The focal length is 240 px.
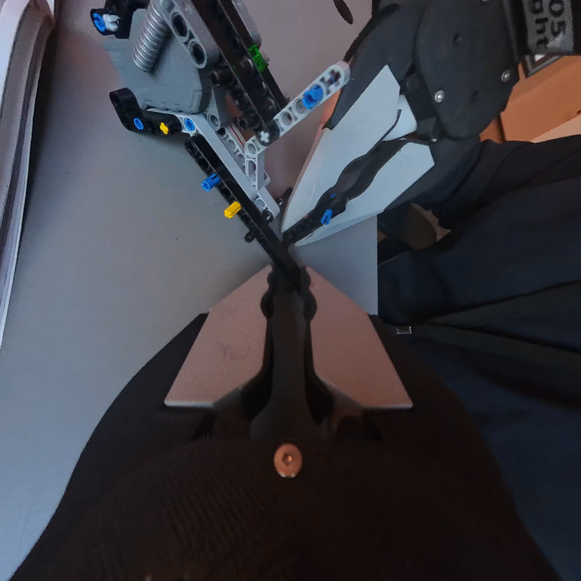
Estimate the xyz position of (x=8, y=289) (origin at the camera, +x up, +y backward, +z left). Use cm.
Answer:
(0.0, -8.9, 10.2)

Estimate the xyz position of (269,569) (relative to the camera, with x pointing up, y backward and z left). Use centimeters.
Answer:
(-4.3, -3.8, 0.3)

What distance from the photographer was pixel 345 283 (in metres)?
0.196

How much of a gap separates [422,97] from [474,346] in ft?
0.673

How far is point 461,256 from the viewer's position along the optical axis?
0.877 ft

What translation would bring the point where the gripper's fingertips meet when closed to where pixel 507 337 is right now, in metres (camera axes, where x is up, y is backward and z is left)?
(-0.057, -0.062, -0.191)

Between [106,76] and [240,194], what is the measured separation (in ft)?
0.290

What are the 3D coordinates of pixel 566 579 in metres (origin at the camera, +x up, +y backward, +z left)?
(-0.182, -0.154, -0.174)

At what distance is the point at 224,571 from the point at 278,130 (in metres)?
0.131

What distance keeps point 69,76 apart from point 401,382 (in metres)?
0.190

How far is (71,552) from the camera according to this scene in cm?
3.9

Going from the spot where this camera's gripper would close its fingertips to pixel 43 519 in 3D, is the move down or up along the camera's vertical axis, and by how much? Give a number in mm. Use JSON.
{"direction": "down", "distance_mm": 91}

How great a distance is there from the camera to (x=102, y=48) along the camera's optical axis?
0.413 ft

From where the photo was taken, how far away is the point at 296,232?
6.43 inches

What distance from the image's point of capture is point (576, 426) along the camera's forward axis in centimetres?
16.6

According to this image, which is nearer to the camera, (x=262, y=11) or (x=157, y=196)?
(x=157, y=196)

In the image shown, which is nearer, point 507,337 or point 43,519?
point 43,519

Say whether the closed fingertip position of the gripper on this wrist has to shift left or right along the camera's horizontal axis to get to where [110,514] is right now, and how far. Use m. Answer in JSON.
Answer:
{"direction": "left", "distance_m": 0.031}

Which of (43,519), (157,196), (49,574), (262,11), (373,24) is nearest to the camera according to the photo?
(49,574)

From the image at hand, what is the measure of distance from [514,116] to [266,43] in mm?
6297

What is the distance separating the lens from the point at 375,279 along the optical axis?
0.219 meters

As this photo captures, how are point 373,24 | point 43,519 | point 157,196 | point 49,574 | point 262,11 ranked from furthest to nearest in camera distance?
point 262,11 > point 373,24 > point 157,196 > point 43,519 > point 49,574

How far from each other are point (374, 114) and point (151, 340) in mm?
165

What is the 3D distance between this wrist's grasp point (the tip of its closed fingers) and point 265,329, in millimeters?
71

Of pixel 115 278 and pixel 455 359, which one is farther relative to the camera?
pixel 455 359

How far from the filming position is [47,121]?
0.106 meters

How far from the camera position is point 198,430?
5.9cm
